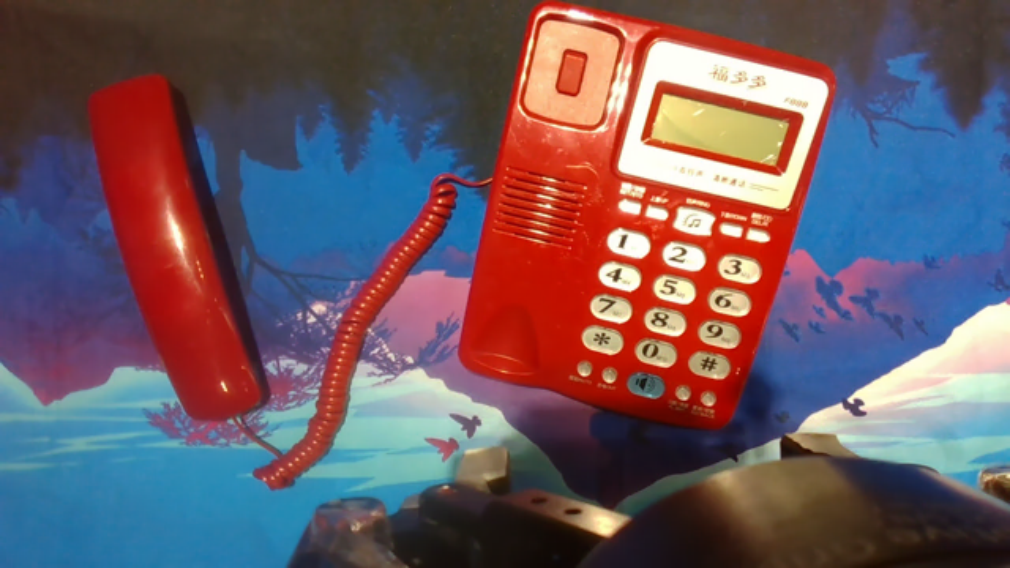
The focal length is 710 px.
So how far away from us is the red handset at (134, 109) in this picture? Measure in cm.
Approximately 39.4cm

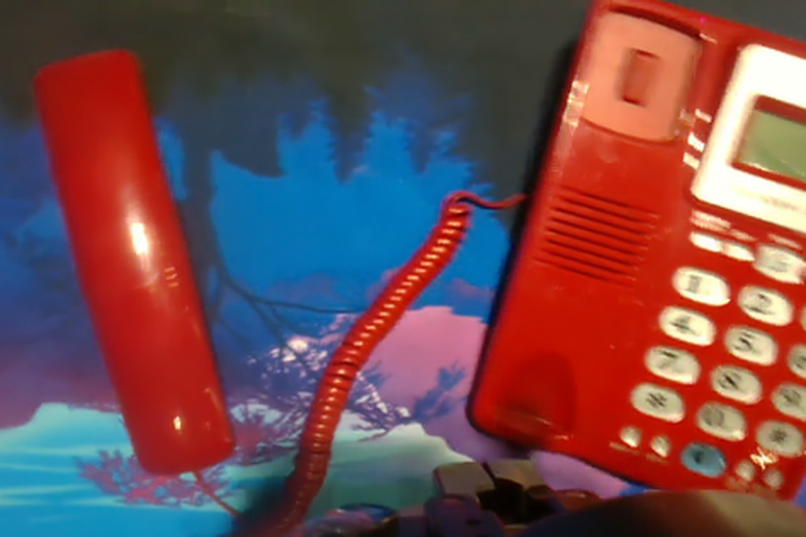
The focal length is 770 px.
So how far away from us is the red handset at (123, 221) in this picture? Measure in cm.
Approximately 33.8cm

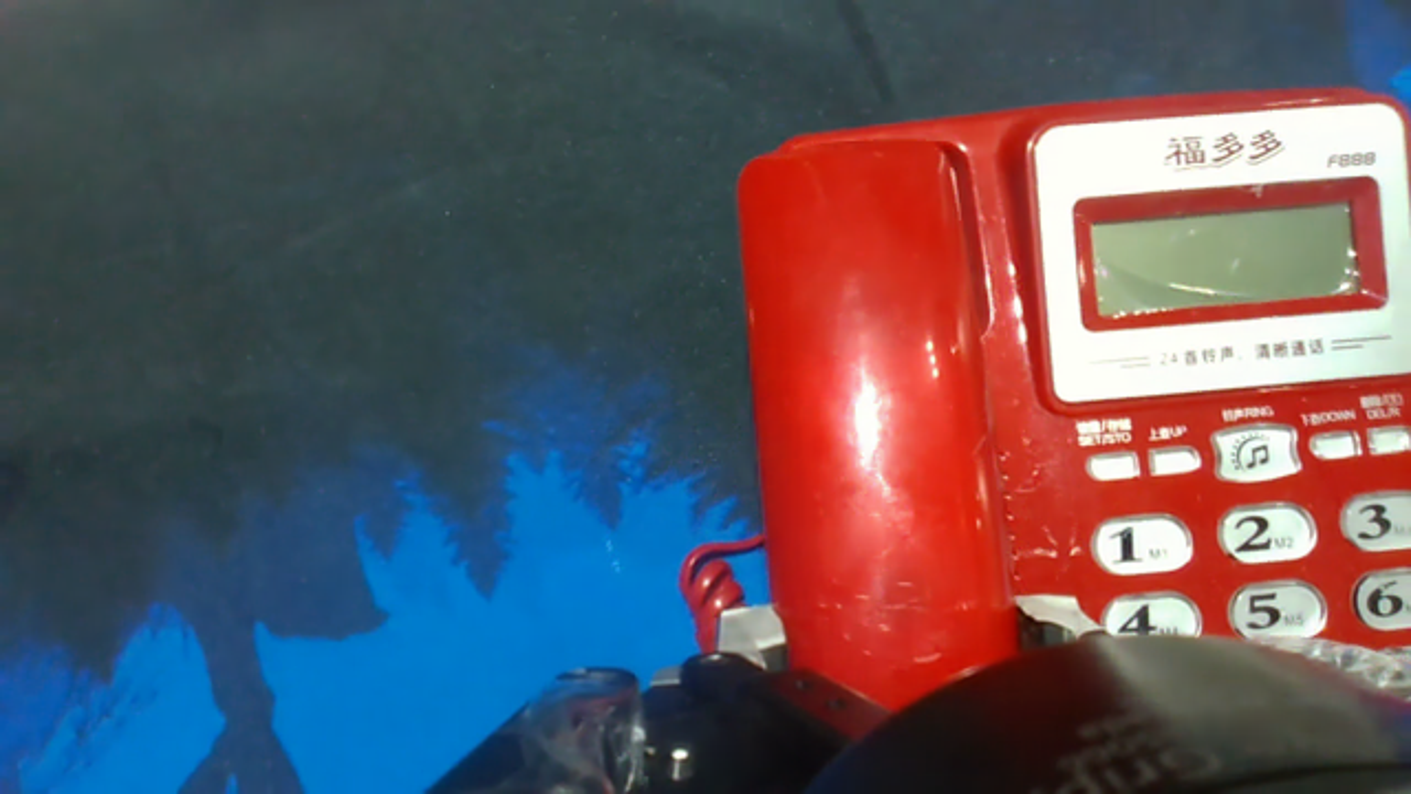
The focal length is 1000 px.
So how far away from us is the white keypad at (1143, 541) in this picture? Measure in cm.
Approximately 24.0cm

